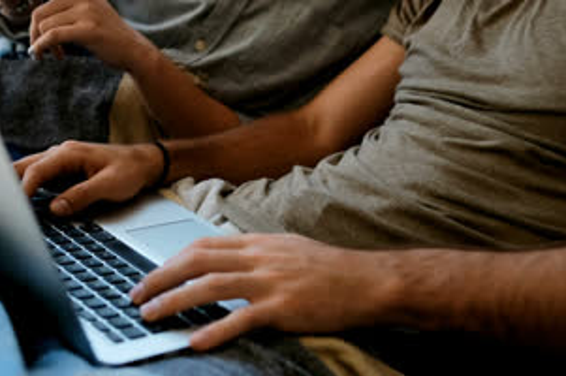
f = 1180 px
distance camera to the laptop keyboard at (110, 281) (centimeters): 118.3
